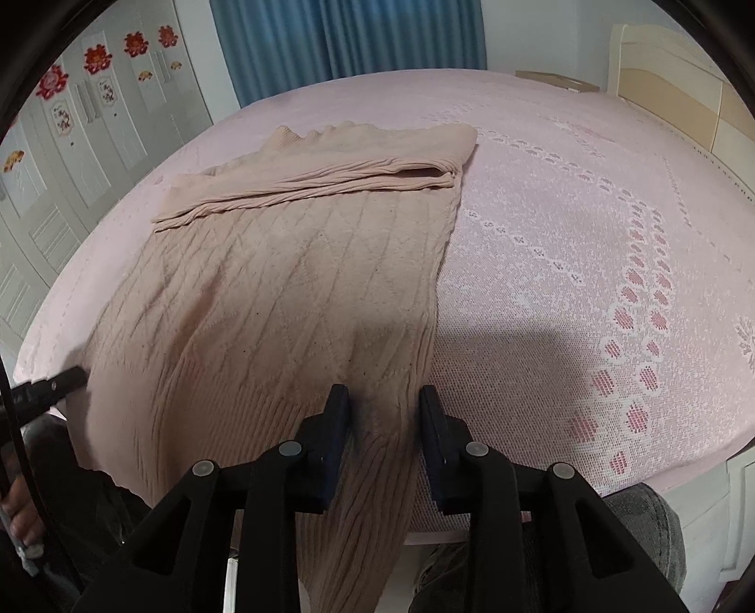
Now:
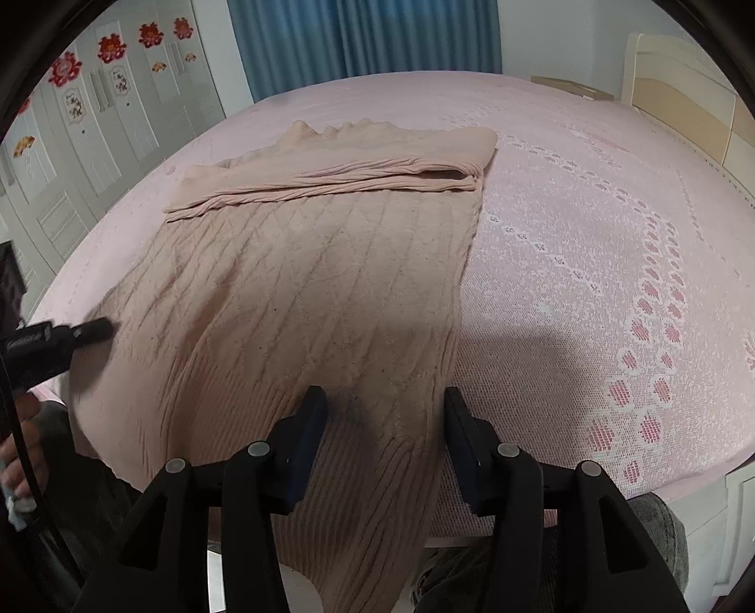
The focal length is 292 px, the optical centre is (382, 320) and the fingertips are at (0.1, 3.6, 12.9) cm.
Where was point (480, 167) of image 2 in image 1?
[458, 163]
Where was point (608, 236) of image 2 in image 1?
[590, 226]
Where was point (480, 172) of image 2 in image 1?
[458, 169]
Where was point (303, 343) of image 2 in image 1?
[284, 345]
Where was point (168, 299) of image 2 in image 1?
[157, 308]
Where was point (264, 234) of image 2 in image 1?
[247, 240]
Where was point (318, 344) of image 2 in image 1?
[299, 346]
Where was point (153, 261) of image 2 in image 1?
[142, 271]
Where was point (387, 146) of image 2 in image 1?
[367, 147]
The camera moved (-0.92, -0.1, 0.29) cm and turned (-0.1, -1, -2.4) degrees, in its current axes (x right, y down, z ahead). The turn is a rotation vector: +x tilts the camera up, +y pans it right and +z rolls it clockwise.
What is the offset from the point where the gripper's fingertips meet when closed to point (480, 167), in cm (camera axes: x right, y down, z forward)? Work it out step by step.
In image 1: (458, 163)
Lens distortion: too large to triangulate
Estimated depth ≈ 21.3 cm
Right of the camera ≈ 8.3 cm
Down from the camera ≈ -13.0 cm
Offset = (right, down, depth) − fingertips = (8.3, -13.0, 21.3) − (0.1, 3.6, 12.9) = (8.2, -16.6, 8.4) cm
Between the fingers? no
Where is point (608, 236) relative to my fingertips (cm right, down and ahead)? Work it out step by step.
In image 1: (590, 226)
Lens distortion: too large to triangulate
Estimated depth ≈ 17.9 cm
Right of the camera ≈ 18.6 cm
Down from the camera ≈ -6.9 cm
Offset = (right, down, depth) − fingertips = (18.6, -6.9, 17.9) − (0.1, 3.6, 12.9) = (18.5, -10.5, 5.0) cm
Between the fingers? no
